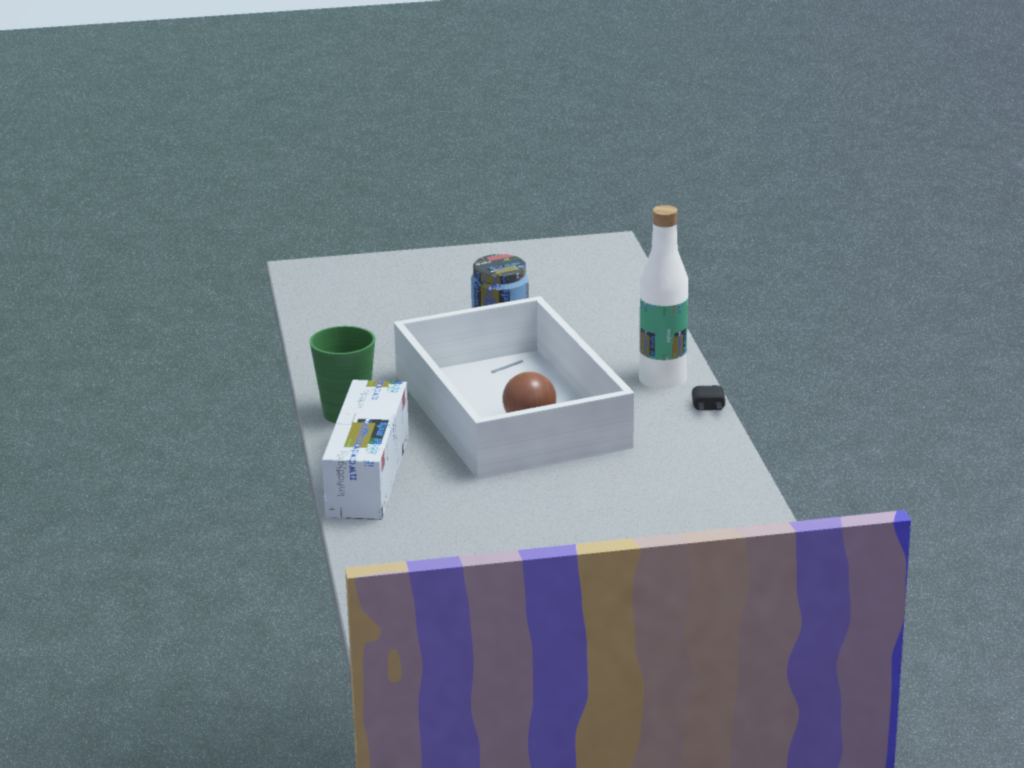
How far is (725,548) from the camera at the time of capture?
231.1 cm

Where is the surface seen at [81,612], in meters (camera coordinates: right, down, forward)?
(-0.767, 0.407, 4.263)

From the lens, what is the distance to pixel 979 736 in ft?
12.730

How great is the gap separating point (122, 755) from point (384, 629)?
170.6cm

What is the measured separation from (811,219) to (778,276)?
1.166 ft

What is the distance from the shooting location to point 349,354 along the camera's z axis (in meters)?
2.893

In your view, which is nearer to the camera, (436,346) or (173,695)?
(436,346)

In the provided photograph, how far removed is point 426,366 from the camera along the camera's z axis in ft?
9.618

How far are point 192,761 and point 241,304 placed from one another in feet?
5.802

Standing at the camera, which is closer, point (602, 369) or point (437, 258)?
point (602, 369)

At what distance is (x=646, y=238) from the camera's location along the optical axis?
5736 mm

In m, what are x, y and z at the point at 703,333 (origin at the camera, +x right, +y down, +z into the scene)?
(0.421, -0.111, 5.257)

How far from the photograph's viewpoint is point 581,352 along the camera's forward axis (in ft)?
9.724

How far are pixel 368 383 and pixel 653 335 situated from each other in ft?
1.222

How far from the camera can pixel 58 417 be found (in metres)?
4.945

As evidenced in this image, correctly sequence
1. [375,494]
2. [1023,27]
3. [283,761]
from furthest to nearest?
[1023,27] > [283,761] > [375,494]

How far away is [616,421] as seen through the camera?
2.853 m

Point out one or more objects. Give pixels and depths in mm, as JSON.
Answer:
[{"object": "ball", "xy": [528, 392], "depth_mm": 2888}, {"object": "plug", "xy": [708, 397], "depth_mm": 2954}]
